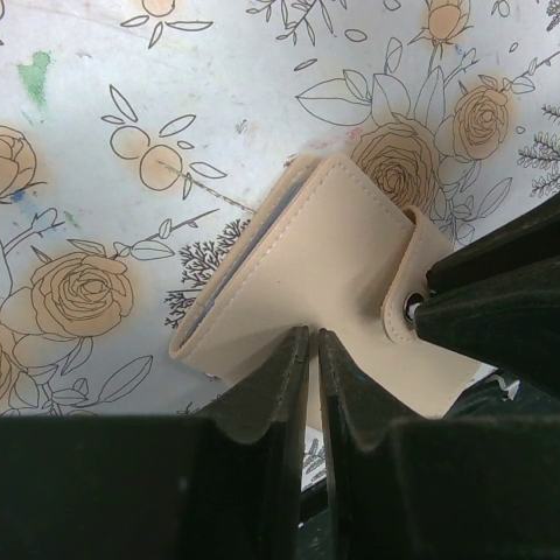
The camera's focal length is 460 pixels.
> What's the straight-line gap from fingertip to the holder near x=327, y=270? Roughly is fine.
Approx. 2 centimetres.
